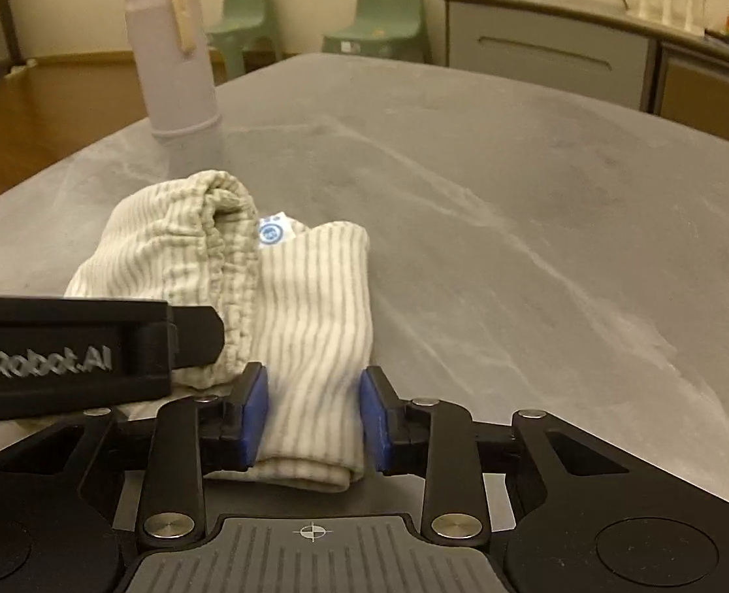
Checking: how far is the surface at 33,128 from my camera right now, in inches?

83.1

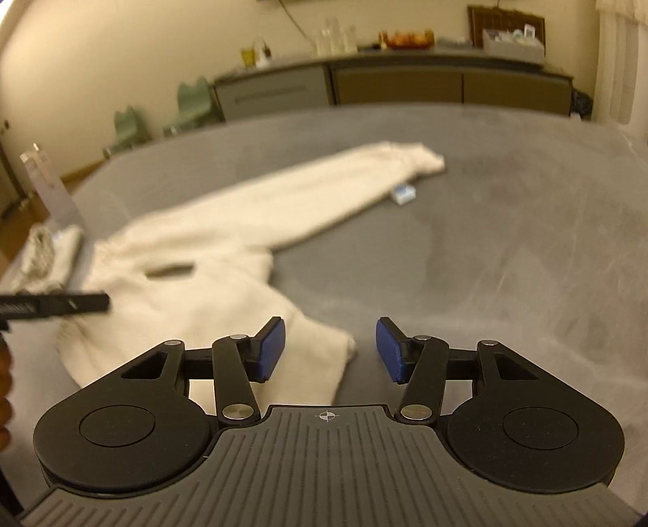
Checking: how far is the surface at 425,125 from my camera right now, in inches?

15.5

